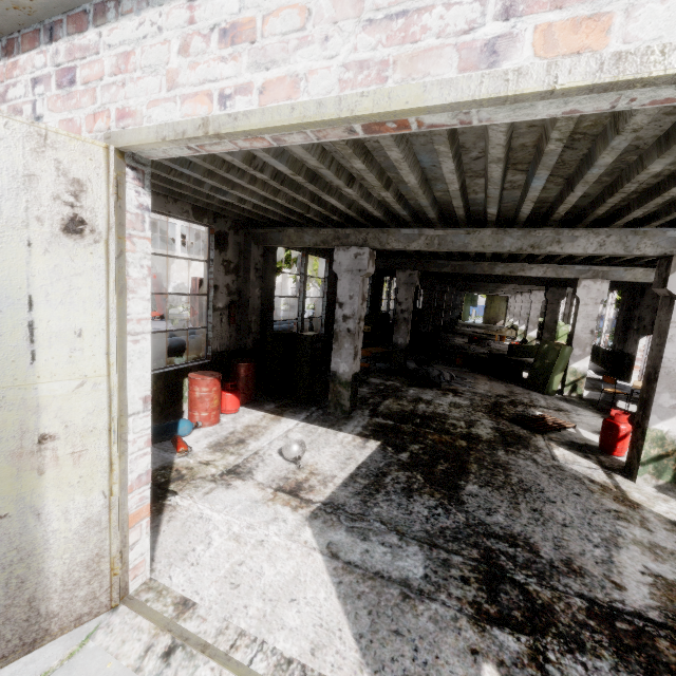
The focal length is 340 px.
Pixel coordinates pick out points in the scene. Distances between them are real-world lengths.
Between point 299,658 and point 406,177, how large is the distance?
5.20 metres

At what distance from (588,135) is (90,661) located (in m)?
6.43

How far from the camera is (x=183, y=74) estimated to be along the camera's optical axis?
222cm

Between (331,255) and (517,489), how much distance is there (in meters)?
10.5

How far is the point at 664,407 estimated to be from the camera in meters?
5.69

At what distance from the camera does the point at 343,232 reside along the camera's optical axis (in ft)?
25.1

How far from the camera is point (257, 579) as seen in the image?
3420 mm

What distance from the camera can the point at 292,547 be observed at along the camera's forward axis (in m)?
3.87

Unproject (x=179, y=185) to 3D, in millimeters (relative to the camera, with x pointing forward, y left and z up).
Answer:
(6000, 2822, 2709)

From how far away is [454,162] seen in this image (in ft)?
12.9

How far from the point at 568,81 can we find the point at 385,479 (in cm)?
525

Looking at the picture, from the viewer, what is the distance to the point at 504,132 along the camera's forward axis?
312cm

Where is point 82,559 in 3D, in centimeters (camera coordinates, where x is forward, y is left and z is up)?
(276, 208, -180)

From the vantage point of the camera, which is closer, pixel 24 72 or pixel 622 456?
pixel 24 72

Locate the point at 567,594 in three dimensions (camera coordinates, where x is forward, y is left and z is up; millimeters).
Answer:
(3539, -2405, -2682)

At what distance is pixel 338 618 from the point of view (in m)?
3.08

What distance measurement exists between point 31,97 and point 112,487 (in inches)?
133

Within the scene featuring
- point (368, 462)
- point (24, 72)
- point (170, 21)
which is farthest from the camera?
point (368, 462)

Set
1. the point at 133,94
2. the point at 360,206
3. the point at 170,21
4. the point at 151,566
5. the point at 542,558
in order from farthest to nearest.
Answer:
the point at 360,206
the point at 542,558
the point at 151,566
the point at 133,94
the point at 170,21

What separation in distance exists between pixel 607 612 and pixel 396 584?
2.09m

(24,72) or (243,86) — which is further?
(24,72)

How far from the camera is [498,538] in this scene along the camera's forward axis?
14.1 ft

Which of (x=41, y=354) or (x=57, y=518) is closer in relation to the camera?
(x=41, y=354)
